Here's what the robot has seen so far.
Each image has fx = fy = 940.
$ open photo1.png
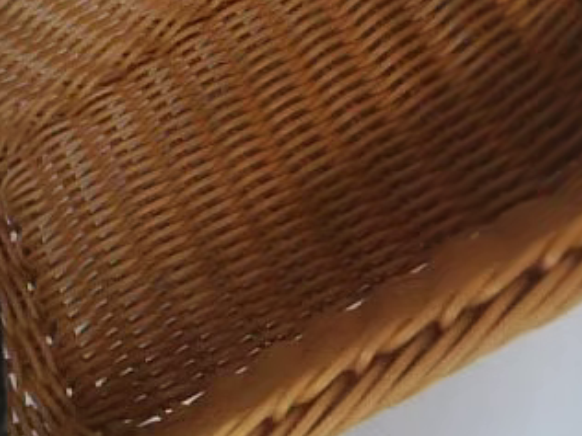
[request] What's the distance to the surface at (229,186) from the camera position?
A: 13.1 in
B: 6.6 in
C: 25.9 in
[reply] A: 13.1 in
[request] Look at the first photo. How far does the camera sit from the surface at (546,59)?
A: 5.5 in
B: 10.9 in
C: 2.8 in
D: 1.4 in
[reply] B: 10.9 in
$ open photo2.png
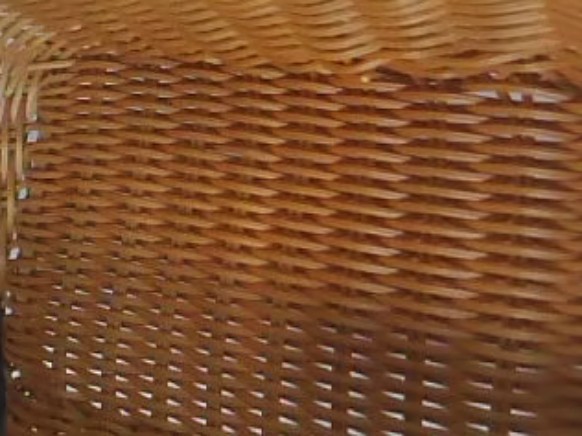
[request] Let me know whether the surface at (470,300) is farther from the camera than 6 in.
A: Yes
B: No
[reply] A: Yes
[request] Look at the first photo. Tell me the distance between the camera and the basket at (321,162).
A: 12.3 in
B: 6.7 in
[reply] A: 12.3 in
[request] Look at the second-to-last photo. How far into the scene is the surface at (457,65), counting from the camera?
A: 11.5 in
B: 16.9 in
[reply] A: 11.5 in
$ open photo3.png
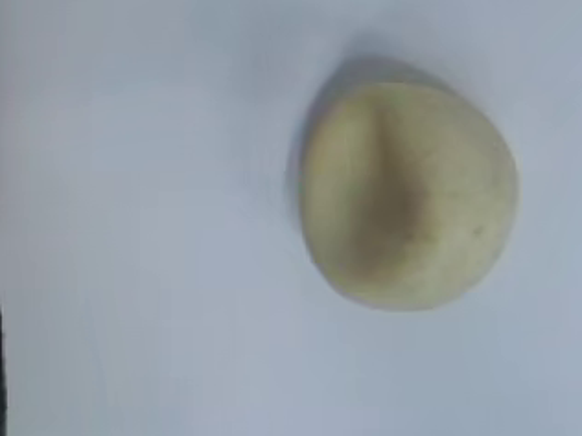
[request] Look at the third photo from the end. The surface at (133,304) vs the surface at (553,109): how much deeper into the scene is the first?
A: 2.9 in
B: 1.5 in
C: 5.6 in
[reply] A: 2.9 in
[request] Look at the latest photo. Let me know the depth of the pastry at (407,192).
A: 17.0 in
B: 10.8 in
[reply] B: 10.8 in
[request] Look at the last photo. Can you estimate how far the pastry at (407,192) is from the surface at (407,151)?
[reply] 0.5 in
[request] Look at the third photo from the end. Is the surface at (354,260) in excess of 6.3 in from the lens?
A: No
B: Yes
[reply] B: Yes
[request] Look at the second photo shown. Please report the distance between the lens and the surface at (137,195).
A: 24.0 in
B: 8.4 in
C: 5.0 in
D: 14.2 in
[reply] D: 14.2 in
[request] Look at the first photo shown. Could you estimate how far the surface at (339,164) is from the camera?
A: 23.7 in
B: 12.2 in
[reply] B: 12.2 in
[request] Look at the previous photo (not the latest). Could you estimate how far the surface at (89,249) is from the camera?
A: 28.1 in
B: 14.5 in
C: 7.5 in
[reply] B: 14.5 in
